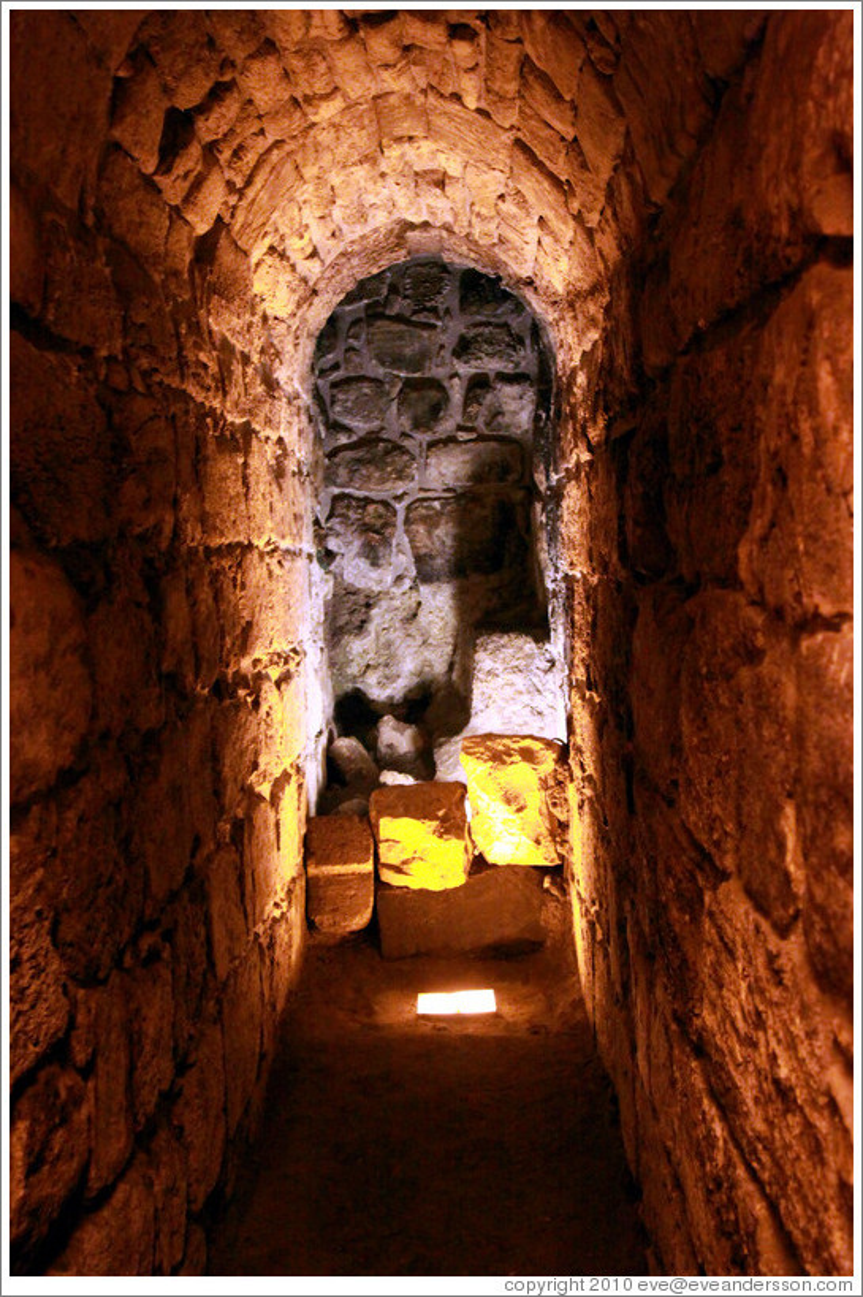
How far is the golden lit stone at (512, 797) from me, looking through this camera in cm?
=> 313 cm
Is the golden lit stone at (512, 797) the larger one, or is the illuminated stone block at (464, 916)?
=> the illuminated stone block
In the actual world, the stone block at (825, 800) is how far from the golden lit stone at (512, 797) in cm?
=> 196 cm
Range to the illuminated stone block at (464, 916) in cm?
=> 310 cm
